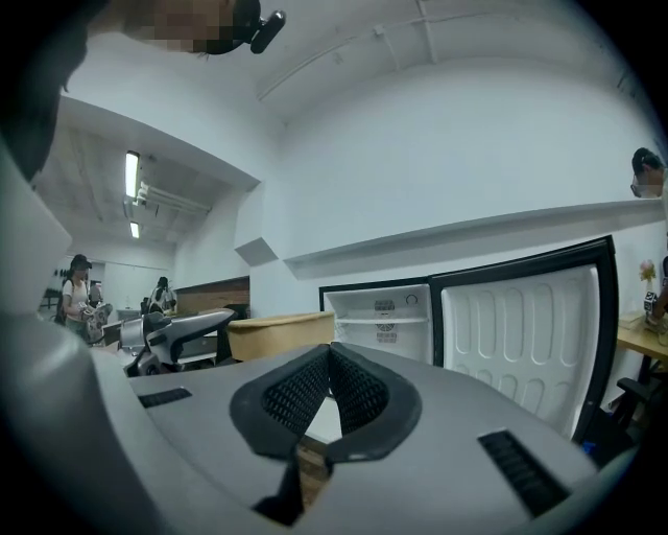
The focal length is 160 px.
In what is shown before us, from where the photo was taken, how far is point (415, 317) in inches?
19.66

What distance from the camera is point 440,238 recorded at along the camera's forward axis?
762 millimetres

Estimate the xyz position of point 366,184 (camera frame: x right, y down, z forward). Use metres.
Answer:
(0.204, -0.467, 0.858)

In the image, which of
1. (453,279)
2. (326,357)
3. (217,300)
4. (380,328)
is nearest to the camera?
(326,357)

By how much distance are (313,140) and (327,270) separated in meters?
1.12

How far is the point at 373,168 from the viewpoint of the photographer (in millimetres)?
850

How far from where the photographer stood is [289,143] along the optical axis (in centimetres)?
132.7

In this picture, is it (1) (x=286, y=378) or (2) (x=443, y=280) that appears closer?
(1) (x=286, y=378)

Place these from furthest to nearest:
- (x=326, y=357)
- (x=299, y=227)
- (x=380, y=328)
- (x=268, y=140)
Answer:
(x=268, y=140) → (x=299, y=227) → (x=380, y=328) → (x=326, y=357)

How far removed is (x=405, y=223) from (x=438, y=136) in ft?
2.01

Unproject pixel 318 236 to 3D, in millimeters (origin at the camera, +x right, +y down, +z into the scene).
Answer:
(-84, -171, 978)

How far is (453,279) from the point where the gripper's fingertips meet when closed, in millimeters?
362

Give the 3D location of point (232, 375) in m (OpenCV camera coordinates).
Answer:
(-0.051, 0.057, 0.062)

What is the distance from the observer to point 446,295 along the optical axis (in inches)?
12.81

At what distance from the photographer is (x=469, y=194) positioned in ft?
1.90

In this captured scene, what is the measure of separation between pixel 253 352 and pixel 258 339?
19 mm

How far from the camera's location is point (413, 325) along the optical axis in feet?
1.90

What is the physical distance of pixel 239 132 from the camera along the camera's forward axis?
966mm

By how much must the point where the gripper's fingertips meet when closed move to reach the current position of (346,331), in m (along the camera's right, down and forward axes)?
(0.068, 0.249, 0.559)

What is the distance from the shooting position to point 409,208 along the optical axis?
72.3 cm

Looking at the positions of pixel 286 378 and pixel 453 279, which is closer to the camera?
pixel 286 378

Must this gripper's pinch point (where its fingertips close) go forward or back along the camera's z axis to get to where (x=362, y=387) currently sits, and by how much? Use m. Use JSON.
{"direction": "back", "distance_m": 0.035}

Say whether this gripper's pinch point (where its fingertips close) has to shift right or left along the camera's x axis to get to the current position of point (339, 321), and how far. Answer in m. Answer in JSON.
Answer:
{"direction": "right", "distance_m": 0.036}

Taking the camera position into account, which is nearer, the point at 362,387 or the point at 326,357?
the point at 362,387

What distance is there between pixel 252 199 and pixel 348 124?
981 mm

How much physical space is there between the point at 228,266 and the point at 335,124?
183.6 cm

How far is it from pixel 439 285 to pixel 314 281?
2.898 ft
